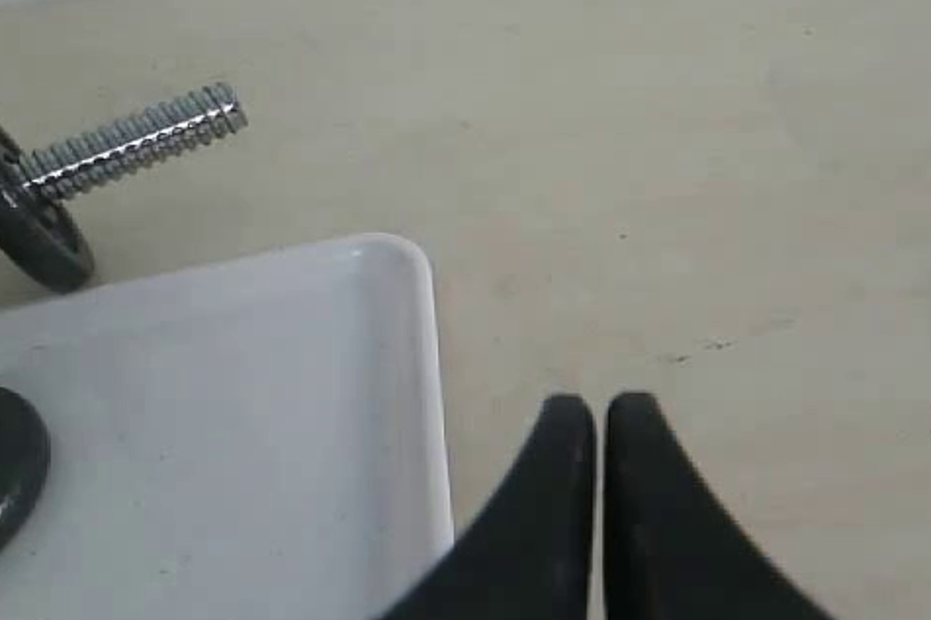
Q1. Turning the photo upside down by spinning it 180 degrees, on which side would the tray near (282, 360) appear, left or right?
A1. Right.

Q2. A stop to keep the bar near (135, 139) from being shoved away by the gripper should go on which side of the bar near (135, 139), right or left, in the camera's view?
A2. Left.

